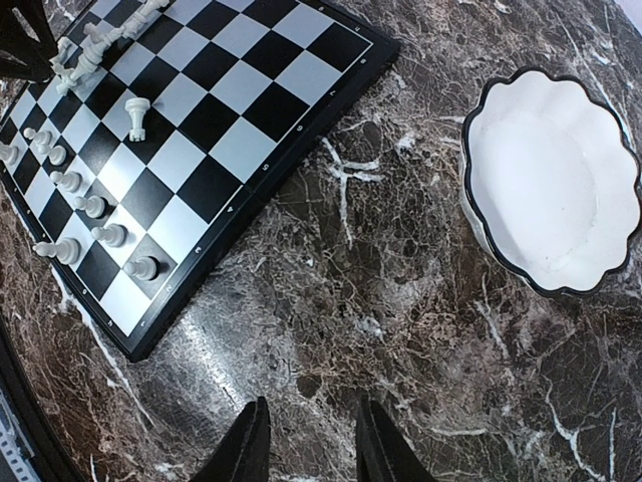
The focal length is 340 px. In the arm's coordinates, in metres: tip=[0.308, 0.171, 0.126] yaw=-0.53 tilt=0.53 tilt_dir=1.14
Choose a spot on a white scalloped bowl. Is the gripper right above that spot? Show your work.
White scalloped bowl: pixel (552, 203)
Going straight down, the gripper lands at: (324, 340)
Gap right in the picture ≈ 0.156 m
Gap up in the picture ≈ 0.086 m
Picture right, in the arm's axes = (cos(yaw), sin(yaw)) = (cos(-0.53), sin(-0.53)) = (0.863, -0.506)
Picture up, in the arm's axes = (-sin(yaw), cos(yaw)) = (0.506, 0.863)
Move = gap right * picture right + gap up * picture up = 0.156 * (0.863, -0.506) + 0.086 * (0.506, 0.863) = (0.178, -0.005) m
Goal = tip + move = (0.308, 0.171) + (0.178, -0.005) = (0.486, 0.166) m
Distance to move = sqrt(0.178^2 + (-0.005)^2) = 0.178 m
Lined up (within 0.02 m)? 0.178 >= 0.02, so no
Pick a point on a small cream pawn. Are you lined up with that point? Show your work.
Small cream pawn: pixel (70, 181)
Going straight down, the gripper lands at: (324, 340)
Gap right in the picture ≈ -0.183 m
Gap up in the picture ≈ 0.106 m
Picture right, in the arm's axes = (cos(yaw), sin(yaw)) = (cos(-0.53), sin(-0.53)) = (0.863, -0.506)
Picture up, in the arm's axes = (-sin(yaw), cos(yaw)) = (0.506, 0.863)
Move = gap right * picture right + gap up * picture up = -0.183 * (0.863, -0.506) + 0.106 * (0.506, 0.863) = (-0.104, 0.184) m
Goal = tip + move = (0.308, 0.171) + (-0.104, 0.184) = (0.204, 0.355) m
Distance to move = sqrt((-0.104)^2 + 0.184^2) = 0.211 m
Lined up (within 0.02 m)? 0.211 >= 0.02, so no
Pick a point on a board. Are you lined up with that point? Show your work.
Board: pixel (244, 79)
Going straight down, the gripper lands at: (324, 340)
Gap right in the picture ≈ -0.051 m
Gap up in the picture ≈ 0.168 m
Picture right, in the arm's axes = (cos(yaw), sin(yaw)) = (cos(-0.53), sin(-0.53)) = (0.863, -0.506)
Picture up, in the arm's axes = (-sin(yaw), cos(yaw)) = (0.506, 0.863)
Move = gap right * picture right + gap up * picture up = -0.051 * (0.863, -0.506) + 0.168 * (0.506, 0.863) = (0.041, 0.171) m
Goal = tip + move = (0.308, 0.171) + (0.041, 0.171) = (0.349, 0.342) m
Distance to move = sqrt(0.041^2 + 0.171^2) = 0.176 m
Lined up (within 0.02 m)? 0.176 >= 0.02, so no
